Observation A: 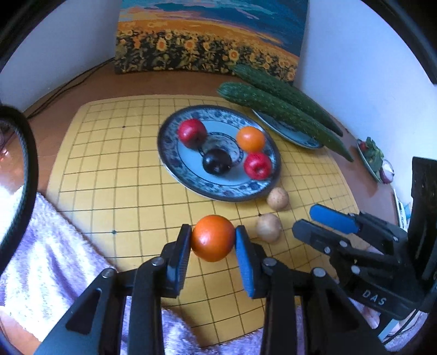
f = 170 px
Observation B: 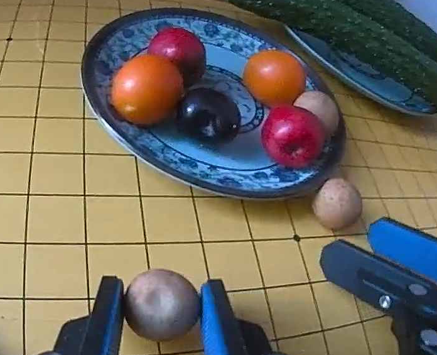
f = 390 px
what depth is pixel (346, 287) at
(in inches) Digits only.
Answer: 5.9
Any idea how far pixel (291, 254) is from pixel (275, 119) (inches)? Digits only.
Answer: 2.4
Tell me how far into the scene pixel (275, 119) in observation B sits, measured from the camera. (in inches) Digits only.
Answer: 7.0
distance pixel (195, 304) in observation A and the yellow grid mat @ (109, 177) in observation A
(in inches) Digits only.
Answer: 5.7
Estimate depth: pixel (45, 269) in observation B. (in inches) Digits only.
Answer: 5.0
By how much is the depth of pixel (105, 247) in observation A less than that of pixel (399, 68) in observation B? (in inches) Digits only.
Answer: 5.4
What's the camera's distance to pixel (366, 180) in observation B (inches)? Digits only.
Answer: 8.7
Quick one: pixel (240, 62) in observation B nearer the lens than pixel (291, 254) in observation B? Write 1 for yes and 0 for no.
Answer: 0
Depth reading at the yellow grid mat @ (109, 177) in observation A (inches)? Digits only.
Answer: 5.8
